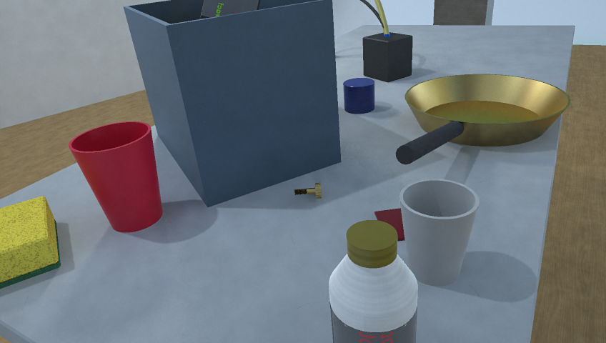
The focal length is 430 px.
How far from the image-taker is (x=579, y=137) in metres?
2.342

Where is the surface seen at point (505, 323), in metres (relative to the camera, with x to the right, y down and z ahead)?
(0.161, 0.121, 0.341)

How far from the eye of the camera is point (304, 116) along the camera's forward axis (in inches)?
21.93

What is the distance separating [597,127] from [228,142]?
261.0 cm

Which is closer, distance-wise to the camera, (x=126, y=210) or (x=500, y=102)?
(x=126, y=210)

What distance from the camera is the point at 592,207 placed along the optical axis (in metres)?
1.769

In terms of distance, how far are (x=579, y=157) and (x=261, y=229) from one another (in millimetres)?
2198

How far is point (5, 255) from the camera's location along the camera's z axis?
1.392 feet

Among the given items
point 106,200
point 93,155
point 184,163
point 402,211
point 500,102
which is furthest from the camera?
point 500,102

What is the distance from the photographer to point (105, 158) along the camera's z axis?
44.6 centimetres

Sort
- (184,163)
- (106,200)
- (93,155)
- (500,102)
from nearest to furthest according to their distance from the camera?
(93,155) → (106,200) → (184,163) → (500,102)

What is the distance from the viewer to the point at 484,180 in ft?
1.757

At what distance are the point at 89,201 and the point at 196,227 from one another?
0.608 feet

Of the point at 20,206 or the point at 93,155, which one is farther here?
the point at 20,206

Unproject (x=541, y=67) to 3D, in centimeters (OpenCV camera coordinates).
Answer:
(51.6, -22.5, 92.7)

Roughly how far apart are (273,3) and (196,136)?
26.9 centimetres

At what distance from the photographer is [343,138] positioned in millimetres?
689

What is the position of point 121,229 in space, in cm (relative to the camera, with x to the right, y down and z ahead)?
(-21.2, 6.7, 50.2)

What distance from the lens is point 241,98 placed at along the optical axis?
505 mm

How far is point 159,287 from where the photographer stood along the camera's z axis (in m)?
0.415

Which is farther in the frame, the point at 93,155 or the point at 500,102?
the point at 500,102

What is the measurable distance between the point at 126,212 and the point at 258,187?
163 mm

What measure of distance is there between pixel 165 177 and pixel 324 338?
1.231 ft
